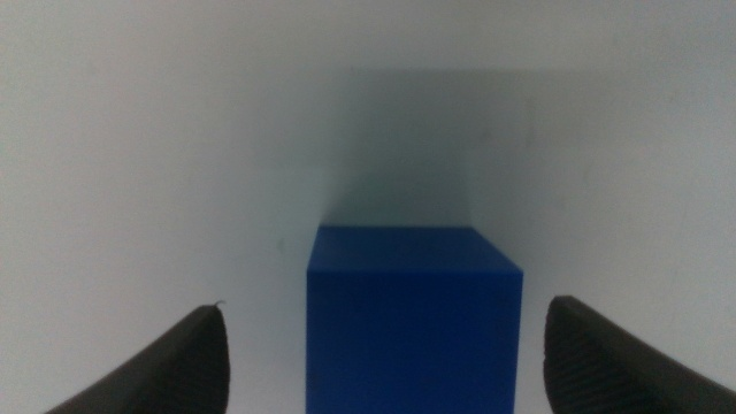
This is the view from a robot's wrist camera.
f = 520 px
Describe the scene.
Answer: A blue block sits on a plain, pale surface, with a soft shadow beyond it. Two dark gripper fingertips reach in from the lower left and lower right, one on each side of the block.
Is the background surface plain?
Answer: Yes, the surface is plain and pale grey.
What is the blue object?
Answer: A cube-shaped block.
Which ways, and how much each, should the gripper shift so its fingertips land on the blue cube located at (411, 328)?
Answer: Right 0.6 cm, up 0.1 cm and forward 0.4 cm
